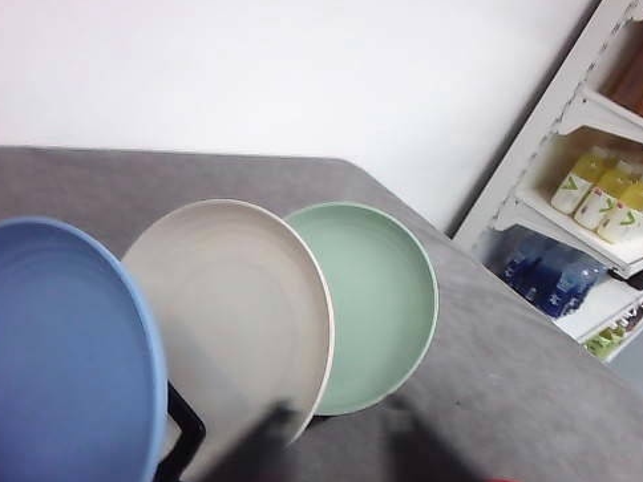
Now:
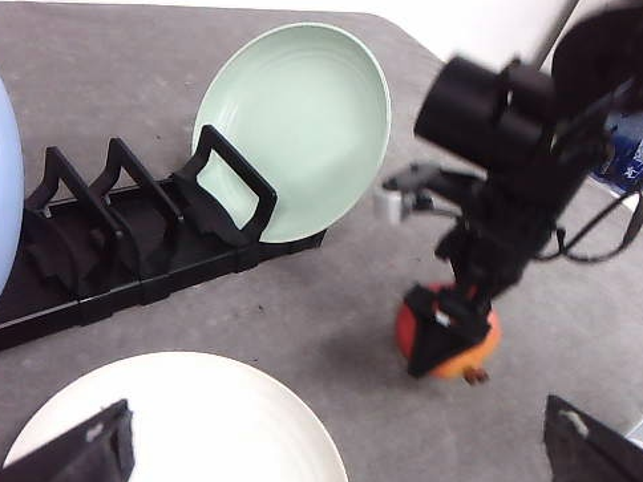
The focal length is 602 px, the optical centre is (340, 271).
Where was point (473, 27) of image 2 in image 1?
[422, 170]
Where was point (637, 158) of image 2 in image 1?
[560, 287]
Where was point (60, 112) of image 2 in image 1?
hidden
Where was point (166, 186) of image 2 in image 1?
hidden
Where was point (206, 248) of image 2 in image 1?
hidden
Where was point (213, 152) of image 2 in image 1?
hidden
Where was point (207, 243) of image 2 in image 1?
hidden
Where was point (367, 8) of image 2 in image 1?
[336, 154]
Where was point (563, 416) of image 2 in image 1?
on the gripper
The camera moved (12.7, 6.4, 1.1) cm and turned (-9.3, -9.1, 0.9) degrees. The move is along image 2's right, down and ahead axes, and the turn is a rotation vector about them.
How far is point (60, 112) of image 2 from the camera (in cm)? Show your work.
Match in image 1: hidden, so can't triangulate
Depth by eye ≈ 61.2 cm
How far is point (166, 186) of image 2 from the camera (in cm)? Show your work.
Match in image 1: hidden, so can't triangulate
Depth by eye ≈ 56.5 cm
